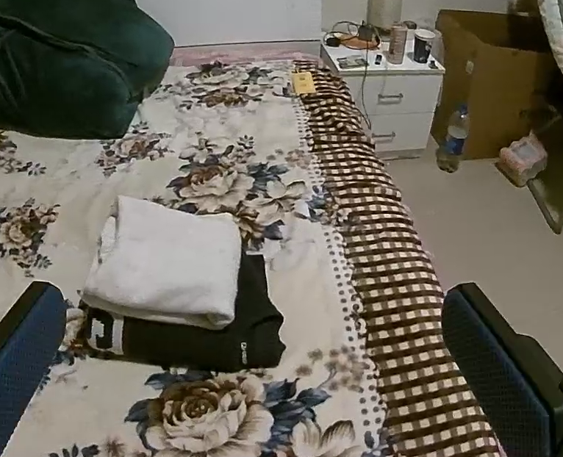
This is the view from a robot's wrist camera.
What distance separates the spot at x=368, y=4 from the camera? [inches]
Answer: It's roughly 64.8 inches from the lens.
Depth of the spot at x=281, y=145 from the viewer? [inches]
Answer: Estimated at 43.9 inches.
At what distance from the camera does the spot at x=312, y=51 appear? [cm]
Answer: Roughly 157.7 centimetres from the viewpoint.
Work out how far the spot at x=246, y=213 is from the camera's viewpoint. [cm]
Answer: 93.5 centimetres from the camera.
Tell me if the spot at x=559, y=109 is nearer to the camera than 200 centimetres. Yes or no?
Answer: Yes
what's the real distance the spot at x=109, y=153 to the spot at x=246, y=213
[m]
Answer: Roughly 0.411 metres.
